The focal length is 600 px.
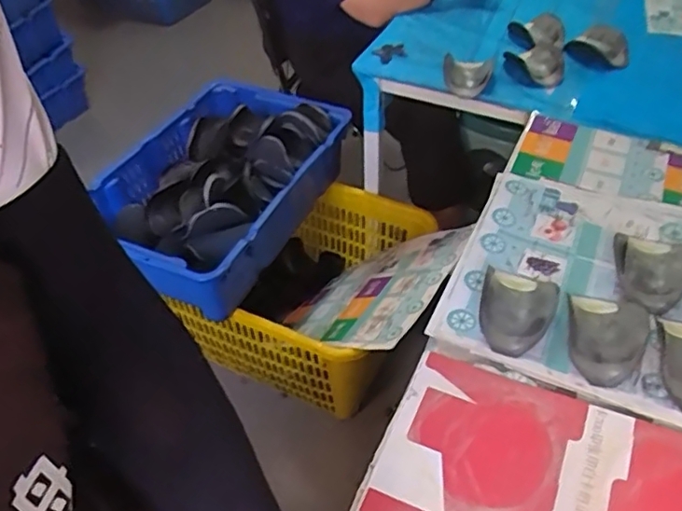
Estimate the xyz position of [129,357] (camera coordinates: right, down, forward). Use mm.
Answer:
(-127, 61, 370)

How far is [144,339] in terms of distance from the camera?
0.381 metres

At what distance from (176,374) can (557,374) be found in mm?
549

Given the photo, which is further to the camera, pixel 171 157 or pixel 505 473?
pixel 171 157

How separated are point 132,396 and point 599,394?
23.95 inches

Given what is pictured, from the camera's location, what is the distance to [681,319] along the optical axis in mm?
861

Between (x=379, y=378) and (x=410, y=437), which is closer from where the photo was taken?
(x=410, y=437)

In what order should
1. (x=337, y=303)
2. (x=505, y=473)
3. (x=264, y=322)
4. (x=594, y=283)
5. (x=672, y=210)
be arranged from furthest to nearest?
1. (x=337, y=303)
2. (x=264, y=322)
3. (x=672, y=210)
4. (x=594, y=283)
5. (x=505, y=473)

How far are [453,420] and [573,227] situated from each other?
1.391 ft

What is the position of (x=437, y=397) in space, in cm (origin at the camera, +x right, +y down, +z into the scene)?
(12.2, 18.0, 75.9)

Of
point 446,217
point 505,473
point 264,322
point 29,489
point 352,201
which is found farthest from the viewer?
point 446,217

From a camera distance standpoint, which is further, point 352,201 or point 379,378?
point 352,201

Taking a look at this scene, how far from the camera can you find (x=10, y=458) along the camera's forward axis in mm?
286

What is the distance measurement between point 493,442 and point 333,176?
43.96 inches

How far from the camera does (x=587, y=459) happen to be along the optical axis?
702 mm

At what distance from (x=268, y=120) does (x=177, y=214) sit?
0.385m

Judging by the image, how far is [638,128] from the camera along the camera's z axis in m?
1.237

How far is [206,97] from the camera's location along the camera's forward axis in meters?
1.800

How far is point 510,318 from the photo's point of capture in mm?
820

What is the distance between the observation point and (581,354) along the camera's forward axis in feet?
2.572

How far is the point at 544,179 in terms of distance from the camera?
1110mm

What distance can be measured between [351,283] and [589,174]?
689 mm

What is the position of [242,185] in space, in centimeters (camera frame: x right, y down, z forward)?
(-24.3, -17.4, 150.7)
